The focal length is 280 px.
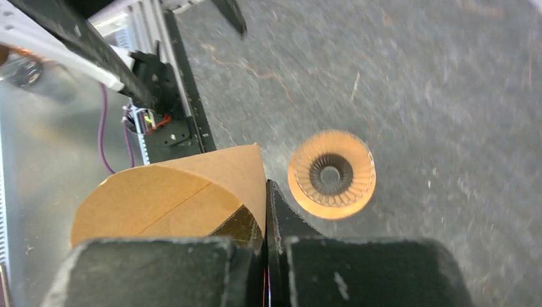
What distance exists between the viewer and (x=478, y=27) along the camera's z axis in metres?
0.552

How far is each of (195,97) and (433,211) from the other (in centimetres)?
52.5

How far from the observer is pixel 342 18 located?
0.604m

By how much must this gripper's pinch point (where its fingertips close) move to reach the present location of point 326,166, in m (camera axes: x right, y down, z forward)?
(0.083, 0.000, 0.246)

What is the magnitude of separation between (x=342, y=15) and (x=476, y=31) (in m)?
0.270

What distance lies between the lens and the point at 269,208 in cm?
10.4

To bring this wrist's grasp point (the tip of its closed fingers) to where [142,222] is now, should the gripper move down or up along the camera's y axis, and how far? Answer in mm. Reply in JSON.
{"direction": "down", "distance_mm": 18}

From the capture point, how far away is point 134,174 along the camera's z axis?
12.9 cm

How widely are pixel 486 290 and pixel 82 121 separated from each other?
2.847 feet

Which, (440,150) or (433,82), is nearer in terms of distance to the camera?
(440,150)

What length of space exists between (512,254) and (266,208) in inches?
21.59

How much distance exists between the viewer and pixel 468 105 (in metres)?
0.517

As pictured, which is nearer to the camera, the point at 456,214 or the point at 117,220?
the point at 117,220

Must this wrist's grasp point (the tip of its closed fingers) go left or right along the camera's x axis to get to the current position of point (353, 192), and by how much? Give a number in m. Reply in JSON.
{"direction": "right", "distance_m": 0.115}

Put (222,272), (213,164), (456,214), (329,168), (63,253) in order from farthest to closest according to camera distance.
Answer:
(63,253) > (456,214) > (329,168) > (213,164) > (222,272)

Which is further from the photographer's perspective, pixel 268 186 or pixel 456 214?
pixel 456 214

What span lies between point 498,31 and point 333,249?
2.383ft

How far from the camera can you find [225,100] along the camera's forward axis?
1.966 feet

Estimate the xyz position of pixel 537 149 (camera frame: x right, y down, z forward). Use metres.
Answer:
(0.472, -0.007, 0.482)

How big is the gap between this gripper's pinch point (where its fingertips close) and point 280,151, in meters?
0.404

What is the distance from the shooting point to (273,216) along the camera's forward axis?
3.73 inches

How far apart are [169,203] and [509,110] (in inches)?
24.45

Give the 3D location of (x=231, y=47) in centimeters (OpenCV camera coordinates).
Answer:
(-8.9, -24.4, 63.0)

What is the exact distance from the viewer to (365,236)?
0.490 m

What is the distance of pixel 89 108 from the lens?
64.6 centimetres

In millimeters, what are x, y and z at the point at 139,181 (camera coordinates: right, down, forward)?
(-63, 13, 133)

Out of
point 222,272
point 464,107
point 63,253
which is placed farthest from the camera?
point 63,253
